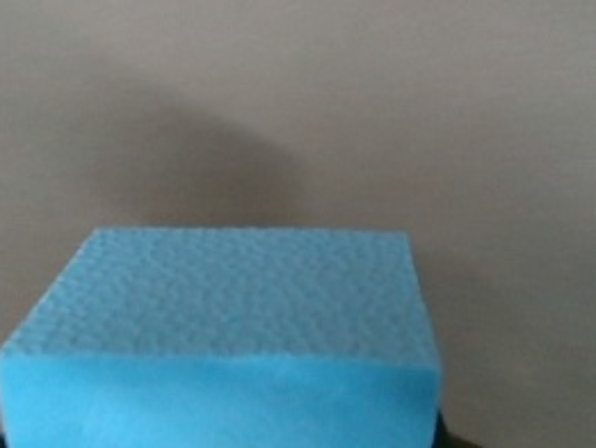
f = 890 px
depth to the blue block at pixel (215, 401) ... 0.12 metres
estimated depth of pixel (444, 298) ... 0.22 metres
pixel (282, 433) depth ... 0.12 metres
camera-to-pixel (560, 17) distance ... 0.20 metres
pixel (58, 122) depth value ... 0.21 metres
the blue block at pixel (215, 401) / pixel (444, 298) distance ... 0.11 metres
